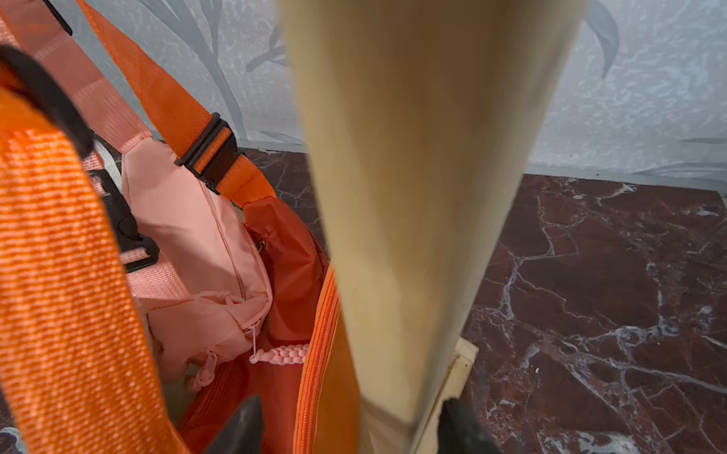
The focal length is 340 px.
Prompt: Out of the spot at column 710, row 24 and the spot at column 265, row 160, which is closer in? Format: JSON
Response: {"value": "spot at column 710, row 24"}

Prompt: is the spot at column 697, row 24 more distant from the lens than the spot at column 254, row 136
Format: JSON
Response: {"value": false}

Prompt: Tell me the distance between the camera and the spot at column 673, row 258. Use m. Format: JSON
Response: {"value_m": 0.443}

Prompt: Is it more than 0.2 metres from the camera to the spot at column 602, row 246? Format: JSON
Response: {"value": true}

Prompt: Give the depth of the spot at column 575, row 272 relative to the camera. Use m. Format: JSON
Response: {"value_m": 0.443}

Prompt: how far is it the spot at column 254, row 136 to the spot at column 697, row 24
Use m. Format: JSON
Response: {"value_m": 0.644}

